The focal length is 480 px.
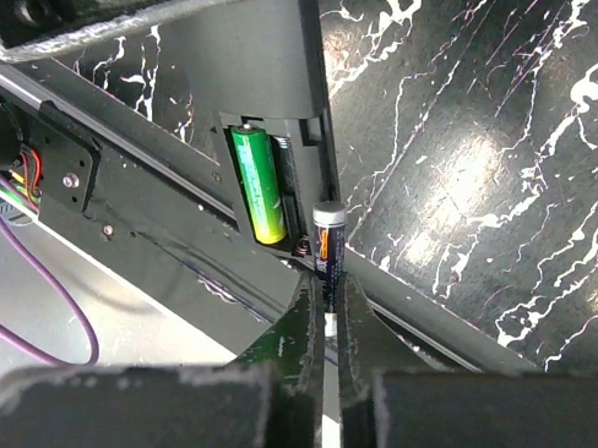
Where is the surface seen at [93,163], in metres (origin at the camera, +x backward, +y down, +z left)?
(-0.436, -0.053, 0.180)

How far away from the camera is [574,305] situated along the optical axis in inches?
12.50

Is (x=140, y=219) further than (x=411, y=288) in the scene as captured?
Yes

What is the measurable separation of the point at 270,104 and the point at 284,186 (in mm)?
31

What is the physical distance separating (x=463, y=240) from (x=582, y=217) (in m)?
0.078

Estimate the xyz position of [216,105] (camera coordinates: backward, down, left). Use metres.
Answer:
(-0.131, -0.032, 0.022)

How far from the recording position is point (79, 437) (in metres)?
0.033

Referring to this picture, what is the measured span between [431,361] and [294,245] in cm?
8.6

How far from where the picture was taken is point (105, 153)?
43.6 cm

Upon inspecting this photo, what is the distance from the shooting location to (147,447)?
0.032 meters

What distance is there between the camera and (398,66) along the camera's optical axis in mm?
309

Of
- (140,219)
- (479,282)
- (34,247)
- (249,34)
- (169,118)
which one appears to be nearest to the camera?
(249,34)

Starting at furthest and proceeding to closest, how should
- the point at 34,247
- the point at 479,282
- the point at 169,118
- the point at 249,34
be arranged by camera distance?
the point at 34,247 → the point at 169,118 → the point at 479,282 → the point at 249,34

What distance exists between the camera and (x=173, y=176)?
1.393 ft

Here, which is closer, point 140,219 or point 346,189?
point 346,189

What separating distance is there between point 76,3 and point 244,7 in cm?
4.1

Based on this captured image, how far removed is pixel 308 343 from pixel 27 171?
0.459m

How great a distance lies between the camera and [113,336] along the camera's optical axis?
1.715ft

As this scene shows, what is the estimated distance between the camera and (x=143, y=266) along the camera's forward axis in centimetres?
46.2

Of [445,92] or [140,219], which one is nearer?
[445,92]

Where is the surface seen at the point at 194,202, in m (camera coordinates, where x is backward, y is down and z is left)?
(-0.416, -0.018, 0.088)

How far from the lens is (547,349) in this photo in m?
0.337

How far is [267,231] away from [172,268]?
31.3cm
